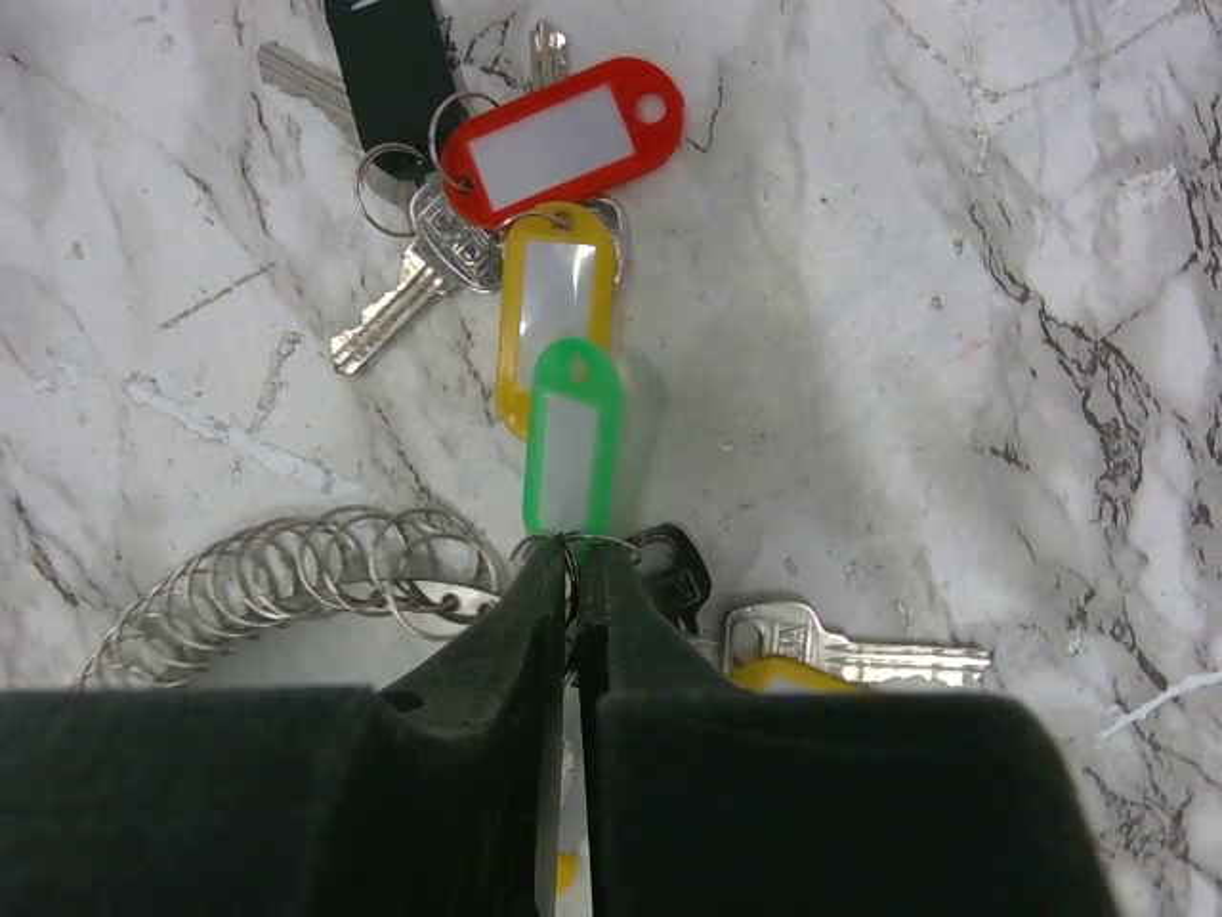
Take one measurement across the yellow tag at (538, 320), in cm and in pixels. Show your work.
Actual span ~ 2.2 cm
Endpoints: (500, 318), (609, 324)
Span in pixels = sqrt((609 - 500)**2 + (324 - 318)**2) = 109 px
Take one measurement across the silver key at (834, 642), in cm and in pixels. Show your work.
Actual span ~ 5.2 cm
Endpoints: (727, 634), (989, 655)
Span in pixels = sqrt((989 - 727)**2 + (655 - 634)**2) = 263 px
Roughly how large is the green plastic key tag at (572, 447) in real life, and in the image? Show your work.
Actual span ~ 3.8 cm
Endpoints: (565, 529), (582, 339)
Span in pixels = sqrt((582 - 565)**2 + (529 - 339)**2) = 191 px
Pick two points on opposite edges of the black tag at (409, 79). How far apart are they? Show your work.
Actual span ~ 2.2 cm
Endpoints: (347, 96), (449, 69)
Span in pixels = sqrt((449 - 347)**2 + (96 - 69)**2) = 106 px
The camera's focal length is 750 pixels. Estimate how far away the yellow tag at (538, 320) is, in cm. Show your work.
Depth = focal length * actual span / span in pixels = 750 * 2.2 / 109 = 15.1 cm
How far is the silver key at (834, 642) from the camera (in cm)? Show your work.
Depth = focal length * actual span / span in pixels = 750 * 5.2 / 263 = 14.8 cm
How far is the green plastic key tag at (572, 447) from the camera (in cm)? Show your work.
Depth = focal length * actual span / span in pixels = 750 * 3.8 / 191 = 14.9 cm
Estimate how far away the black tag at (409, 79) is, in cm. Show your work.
Depth = focal length * actual span / span in pixels = 750 * 2.2 / 106 = 15.6 cm
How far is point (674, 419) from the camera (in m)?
0.154
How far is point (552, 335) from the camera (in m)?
0.149
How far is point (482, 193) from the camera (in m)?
0.147
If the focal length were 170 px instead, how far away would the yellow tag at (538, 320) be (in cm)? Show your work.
Depth = focal length * actual span / span in pixels = 170 * 2.2 / 109 = 3.4 cm
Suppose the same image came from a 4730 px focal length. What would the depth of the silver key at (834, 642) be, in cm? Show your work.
Depth = focal length * actual span / span in pixels = 4730 * 5.2 / 263 = 93.5 cm
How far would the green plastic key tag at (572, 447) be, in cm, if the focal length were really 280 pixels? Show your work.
Depth = focal length * actual span / span in pixels = 280 * 3.8 / 191 = 5.6 cm
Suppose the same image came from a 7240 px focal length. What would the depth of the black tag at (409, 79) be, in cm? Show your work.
Depth = focal length * actual span / span in pixels = 7240 * 2.2 / 106 = 150.3 cm
